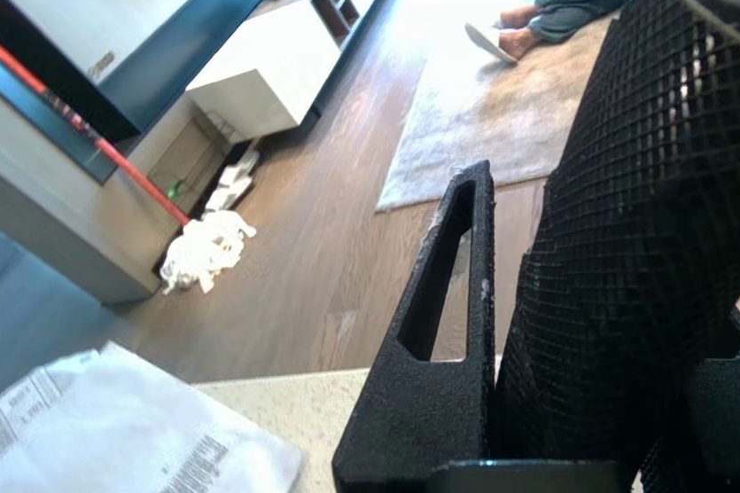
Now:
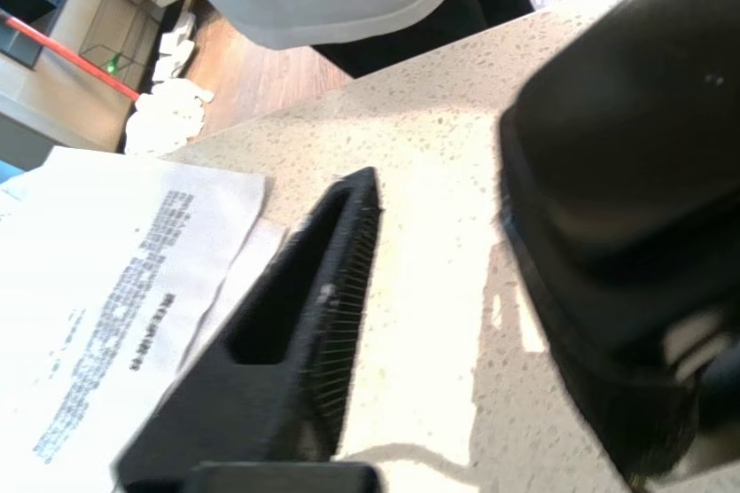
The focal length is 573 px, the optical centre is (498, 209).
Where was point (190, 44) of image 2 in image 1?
[248, 180]
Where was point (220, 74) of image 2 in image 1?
[268, 212]
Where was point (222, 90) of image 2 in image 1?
[265, 228]
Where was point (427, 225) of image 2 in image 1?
out of view
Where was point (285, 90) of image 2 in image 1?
[325, 241]
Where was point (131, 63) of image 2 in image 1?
[190, 190]
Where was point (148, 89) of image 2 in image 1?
[199, 215]
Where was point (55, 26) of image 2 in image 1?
[134, 149]
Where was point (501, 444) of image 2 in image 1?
out of view
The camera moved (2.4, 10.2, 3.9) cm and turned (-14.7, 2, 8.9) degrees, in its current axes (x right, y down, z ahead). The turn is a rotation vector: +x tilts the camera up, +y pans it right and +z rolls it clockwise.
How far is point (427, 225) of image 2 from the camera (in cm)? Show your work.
Same point in image 1: out of view, so can't triangulate
Estimated depth ≈ 30.0 cm
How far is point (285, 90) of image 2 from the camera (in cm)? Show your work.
Same point in image 1: (325, 241)
Lens distortion: small
With the camera's turn undone = (325, 241) rotated by (14.7, -2, -8.9) degrees = (296, 122)
Disparity in y = 122 - 90 = 32 px
Pixels from centre = 122 - 209 = -87 px
Depth = (focal length * move down - pixels from centre * move ahead) / disparity = (573 * 10.2 - (-87) * 3.9) / 32 = (5844.6 - (-339.3)) / 32 = 6183.9 / 32 = 193.2 cm
